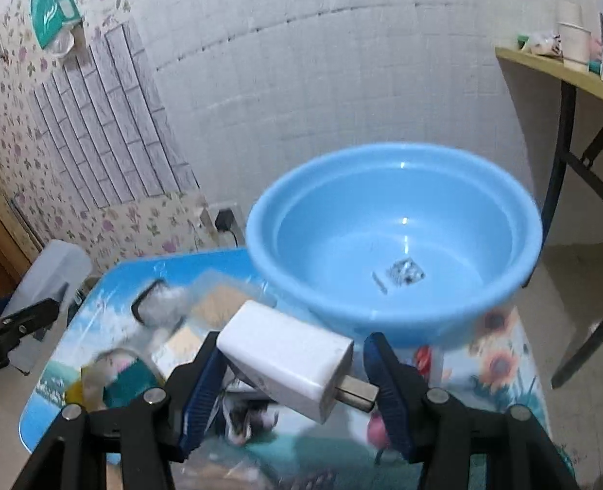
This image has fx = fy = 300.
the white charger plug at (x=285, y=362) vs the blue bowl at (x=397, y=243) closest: The white charger plug.
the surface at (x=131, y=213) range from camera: 100.2 centimeters.
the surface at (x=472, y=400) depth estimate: 17.6 centimeters.
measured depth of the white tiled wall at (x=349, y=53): 58.5 centimeters.
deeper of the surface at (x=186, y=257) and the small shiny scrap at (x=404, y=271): The surface at (x=186, y=257).
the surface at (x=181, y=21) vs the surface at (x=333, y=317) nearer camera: The surface at (x=333, y=317).
